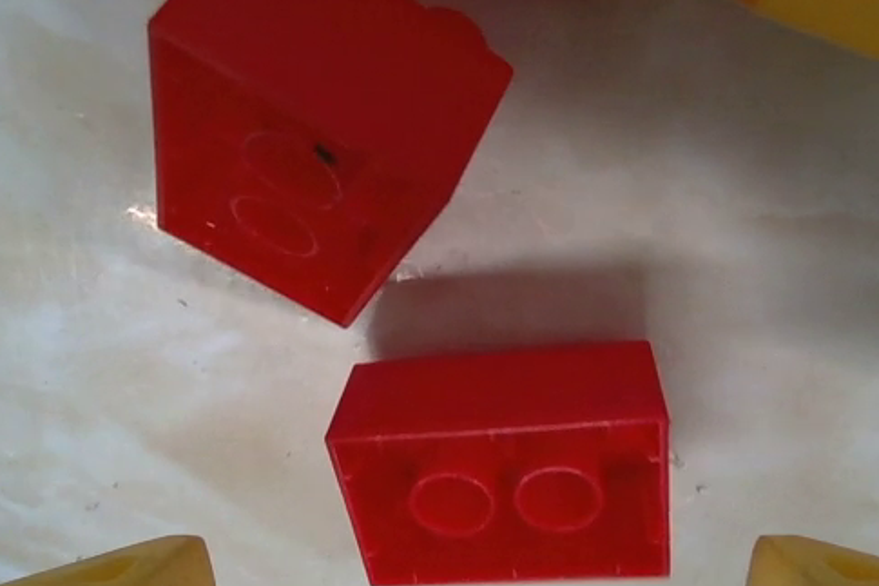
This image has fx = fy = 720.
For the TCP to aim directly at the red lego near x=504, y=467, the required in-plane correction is 3 mm to the right and 5 mm up.
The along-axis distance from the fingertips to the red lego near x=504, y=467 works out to 15 mm.
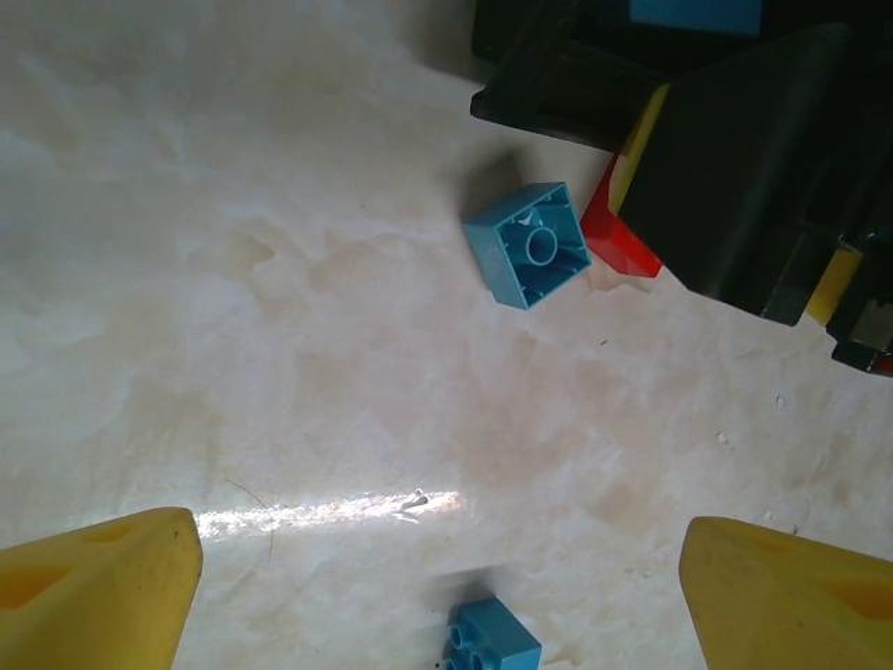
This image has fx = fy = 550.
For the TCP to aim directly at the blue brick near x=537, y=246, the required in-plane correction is 33 mm to the right and 18 mm up.
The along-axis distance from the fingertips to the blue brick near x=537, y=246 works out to 115 mm.
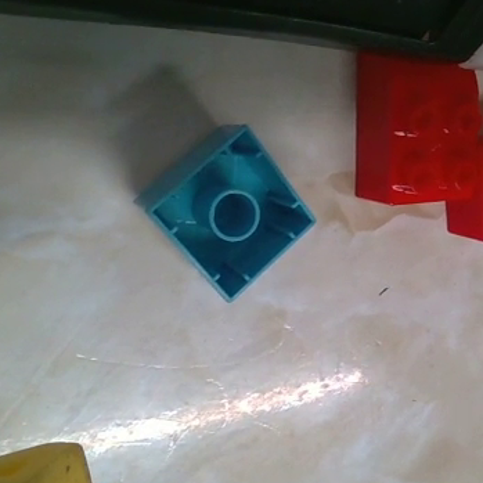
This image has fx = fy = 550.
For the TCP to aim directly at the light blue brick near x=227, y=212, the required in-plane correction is 22 mm to the left and 25 mm up.
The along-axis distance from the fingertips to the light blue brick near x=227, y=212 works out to 63 mm.
